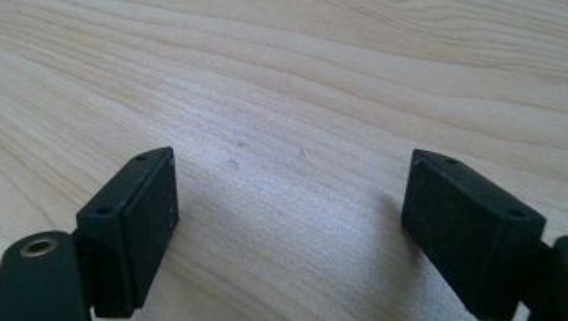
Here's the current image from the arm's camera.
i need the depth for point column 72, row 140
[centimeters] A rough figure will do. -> 11 cm
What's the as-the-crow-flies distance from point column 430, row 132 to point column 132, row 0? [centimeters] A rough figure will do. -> 13 cm
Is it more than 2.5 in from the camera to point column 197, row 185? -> yes
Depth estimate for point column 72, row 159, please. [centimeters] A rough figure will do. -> 11 cm
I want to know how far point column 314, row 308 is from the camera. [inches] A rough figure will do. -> 4 in
